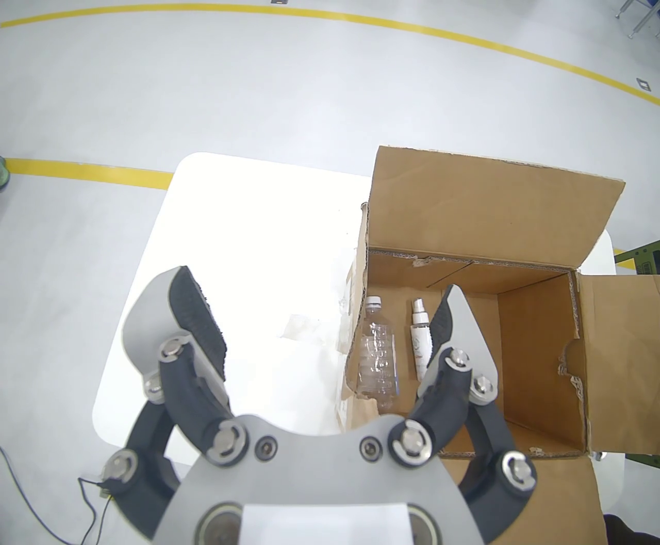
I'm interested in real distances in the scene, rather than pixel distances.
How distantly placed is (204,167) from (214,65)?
4.578 ft

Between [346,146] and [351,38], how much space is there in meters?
0.862

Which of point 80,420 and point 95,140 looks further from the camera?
point 95,140

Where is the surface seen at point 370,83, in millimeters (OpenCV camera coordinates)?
(283, -1111, 1385)

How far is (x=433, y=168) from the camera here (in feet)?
0.859

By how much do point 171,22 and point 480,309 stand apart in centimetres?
244.5

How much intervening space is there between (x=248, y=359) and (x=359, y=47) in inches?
75.19

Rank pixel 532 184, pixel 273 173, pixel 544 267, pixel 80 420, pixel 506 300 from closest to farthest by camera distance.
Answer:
pixel 532 184 → pixel 544 267 → pixel 506 300 → pixel 273 173 → pixel 80 420

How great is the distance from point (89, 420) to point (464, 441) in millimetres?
1346

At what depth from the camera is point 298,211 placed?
50.7 centimetres

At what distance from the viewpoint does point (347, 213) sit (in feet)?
1.670

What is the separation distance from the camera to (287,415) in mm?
411

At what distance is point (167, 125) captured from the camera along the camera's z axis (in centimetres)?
128.2

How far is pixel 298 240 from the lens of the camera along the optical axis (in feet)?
1.614

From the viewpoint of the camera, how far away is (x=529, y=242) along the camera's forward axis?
0.988ft

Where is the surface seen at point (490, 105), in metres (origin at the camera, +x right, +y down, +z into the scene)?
(0.990, -0.997, 1.373)

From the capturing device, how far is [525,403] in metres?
0.371

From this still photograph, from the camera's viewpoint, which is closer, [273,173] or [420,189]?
[420,189]

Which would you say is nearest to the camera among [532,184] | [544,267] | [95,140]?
[532,184]

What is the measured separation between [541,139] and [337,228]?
163.6cm

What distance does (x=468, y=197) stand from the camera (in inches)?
10.89

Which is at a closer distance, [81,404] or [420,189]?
[420,189]

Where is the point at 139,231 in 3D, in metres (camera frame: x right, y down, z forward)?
(-0.858, -0.201, 1.126)
